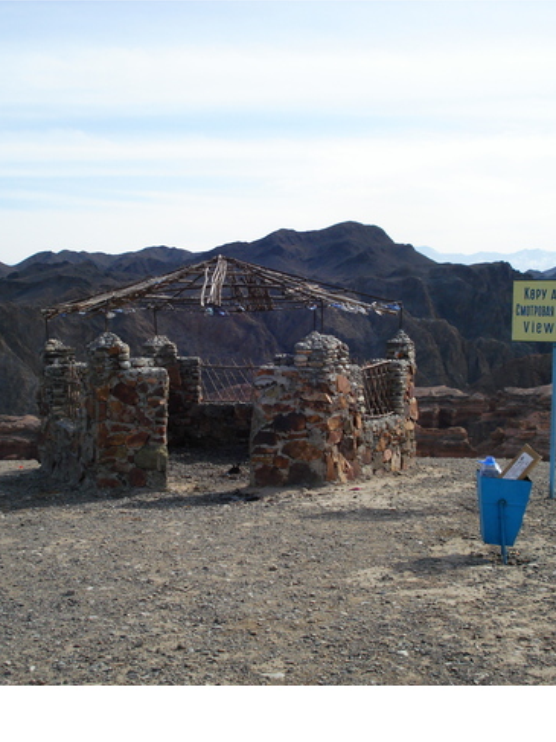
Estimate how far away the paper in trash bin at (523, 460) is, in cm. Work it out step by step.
Endpoints: (531, 447), (504, 479)
Actual span ≈ 32.3 cm
Span in pixels = √((531 − 504)² + (479 − 447)²) = 42 px
Focal length ≈ 850 px
Distance from the camera = focal length × actual span ÷ span in pixels = 850 × 32.3 ÷ 42 = 653.7 cm
